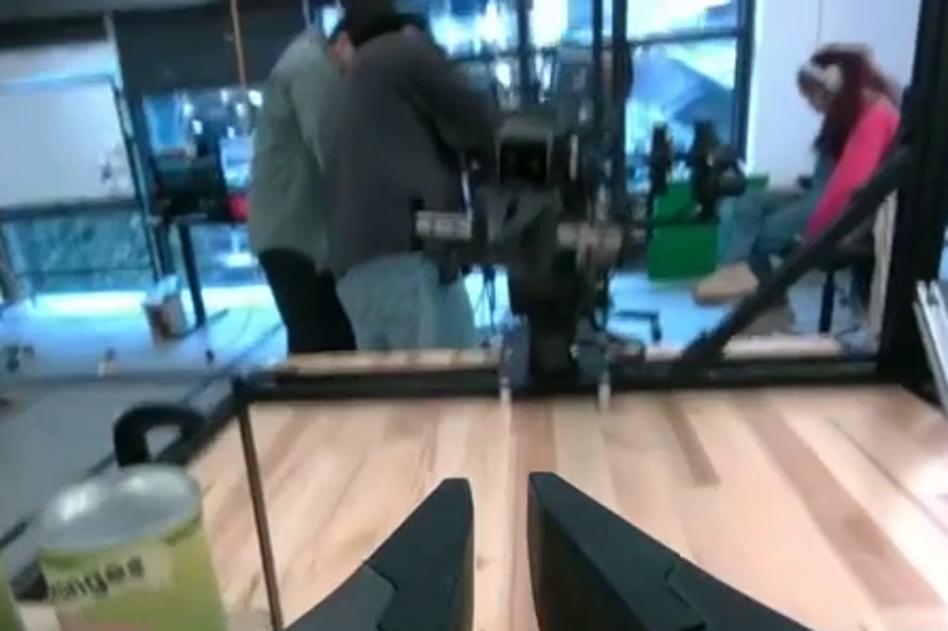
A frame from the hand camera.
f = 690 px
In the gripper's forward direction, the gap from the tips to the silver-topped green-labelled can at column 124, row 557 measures 12.6cm.
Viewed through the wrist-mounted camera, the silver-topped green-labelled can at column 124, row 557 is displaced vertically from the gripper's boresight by 9.5cm down.
